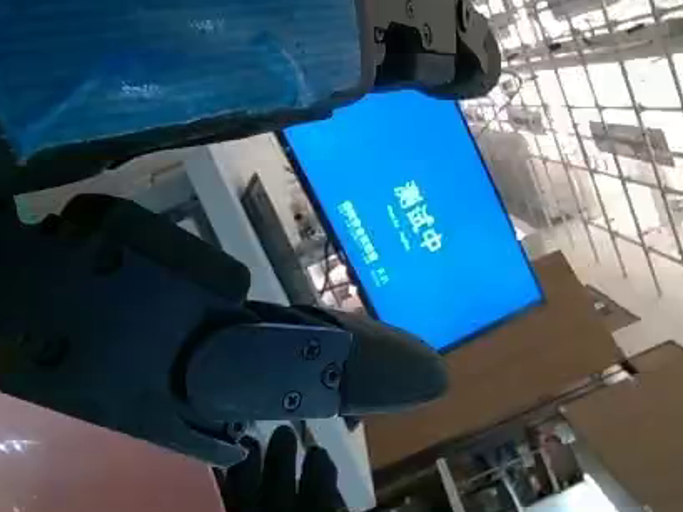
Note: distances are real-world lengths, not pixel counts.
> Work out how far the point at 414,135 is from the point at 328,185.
0.19m.
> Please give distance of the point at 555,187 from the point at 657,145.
1.28m.
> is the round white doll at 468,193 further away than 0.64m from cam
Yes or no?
No round white doll in view, so I can't say.
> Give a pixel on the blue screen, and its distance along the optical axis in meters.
414,220, 1.28m
